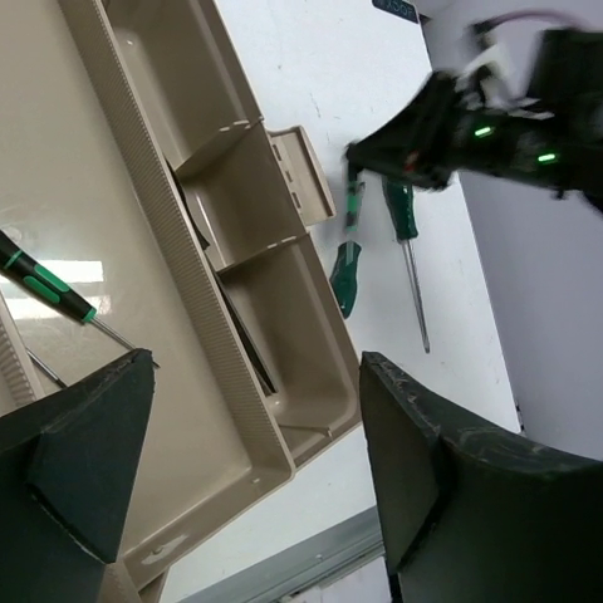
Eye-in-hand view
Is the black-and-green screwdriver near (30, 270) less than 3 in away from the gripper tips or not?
No
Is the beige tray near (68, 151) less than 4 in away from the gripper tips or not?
No
